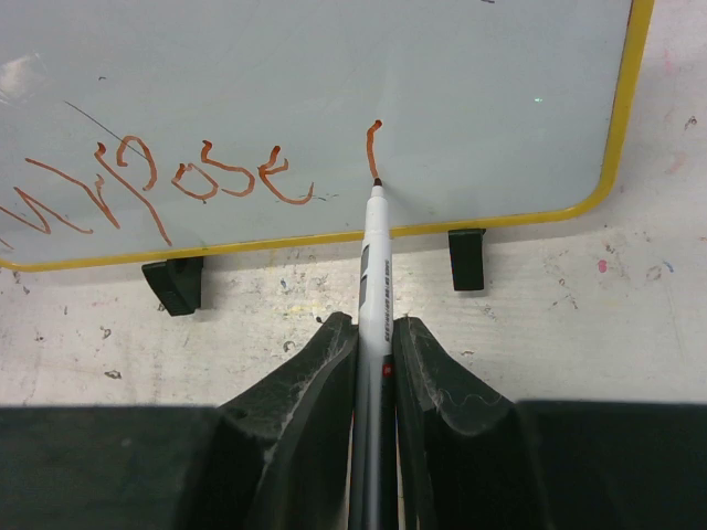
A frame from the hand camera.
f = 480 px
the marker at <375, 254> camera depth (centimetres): 15.1
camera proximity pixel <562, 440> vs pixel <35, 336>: pixel <562, 440>
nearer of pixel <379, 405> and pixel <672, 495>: pixel <672, 495>
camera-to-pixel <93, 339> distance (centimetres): 27.2
